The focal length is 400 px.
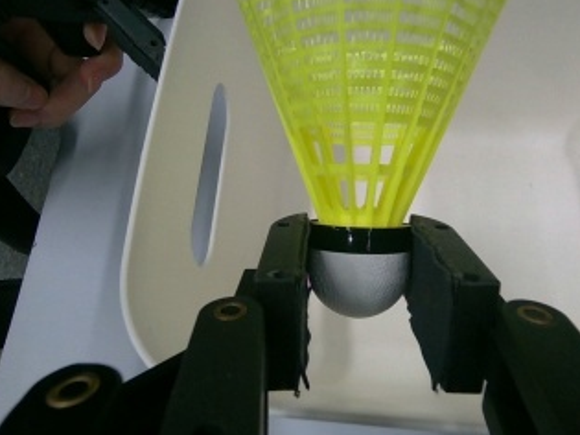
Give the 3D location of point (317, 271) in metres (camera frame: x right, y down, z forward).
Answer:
(0.007, 0.013, 0.093)

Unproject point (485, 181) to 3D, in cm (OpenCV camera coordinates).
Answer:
(13.0, -2.4, 25.7)

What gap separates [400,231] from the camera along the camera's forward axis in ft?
0.30

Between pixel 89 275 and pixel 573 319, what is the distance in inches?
11.85

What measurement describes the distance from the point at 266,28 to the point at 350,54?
17 mm

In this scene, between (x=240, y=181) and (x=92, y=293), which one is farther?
(x=92, y=293)

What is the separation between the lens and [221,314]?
0.227 ft

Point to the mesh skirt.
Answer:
[371,98]

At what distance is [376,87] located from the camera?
7.4 cm

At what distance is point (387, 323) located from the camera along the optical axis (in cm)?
23.2

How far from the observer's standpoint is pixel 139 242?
4.53 inches

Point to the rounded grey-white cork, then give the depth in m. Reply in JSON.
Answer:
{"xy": [358, 279], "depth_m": 0.090}

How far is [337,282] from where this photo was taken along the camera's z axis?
91 millimetres

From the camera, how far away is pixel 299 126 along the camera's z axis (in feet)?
0.27

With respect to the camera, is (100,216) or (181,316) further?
(100,216)

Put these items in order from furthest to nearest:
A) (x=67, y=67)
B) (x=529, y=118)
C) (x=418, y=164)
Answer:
1. (x=529, y=118)
2. (x=67, y=67)
3. (x=418, y=164)

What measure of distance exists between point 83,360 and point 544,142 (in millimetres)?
329

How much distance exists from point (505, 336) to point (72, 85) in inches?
9.60

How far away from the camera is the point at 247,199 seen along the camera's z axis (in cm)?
20.8
